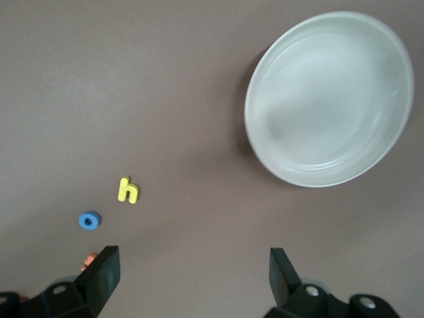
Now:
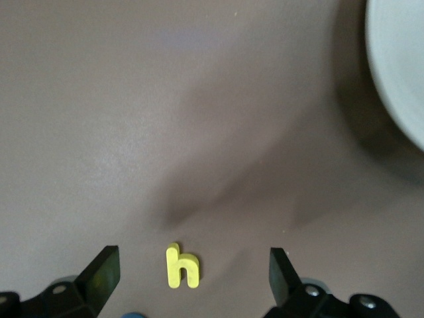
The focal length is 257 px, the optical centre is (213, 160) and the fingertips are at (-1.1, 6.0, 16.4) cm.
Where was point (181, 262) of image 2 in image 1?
[128, 187]
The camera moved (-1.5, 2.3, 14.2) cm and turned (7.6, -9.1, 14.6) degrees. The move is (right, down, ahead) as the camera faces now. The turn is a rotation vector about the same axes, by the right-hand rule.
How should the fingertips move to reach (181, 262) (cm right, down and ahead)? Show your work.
Match in image 1: (128, 187)
Lens distortion: small
Without the rotation = (128, 187) rotated by (-7.6, 9.1, -14.6) degrees = (183, 236)
Disparity in y = 236 - 262 = -26 px
Pixels from centre = 236 - 160 = 76 px
Depth = (focal length * move down - pixels from centre * move ahead) / disparity = (257 * 2.3 - 76 * 14.2) / (-26) = (591.1 - 1079.2) / (-26) = -488.1 / (-26) = 18.8 cm
Right of the camera = (x - centre x) * depth / focal length = (181 - 213) * 18.8 / 257 = -2.3 cm
Down from the camera = (y - centre y) * depth / focal length = (262 - 160) * 18.8 / 257 = 7.5 cm
Offset = (right, down, depth) - fingertips = (-2.3, 7.5, 18.8) - (-1.1, 6.0, 16.4) = (-1.2, 1.5, 2.4) cm
Would the fingertips close on that exact spot? no
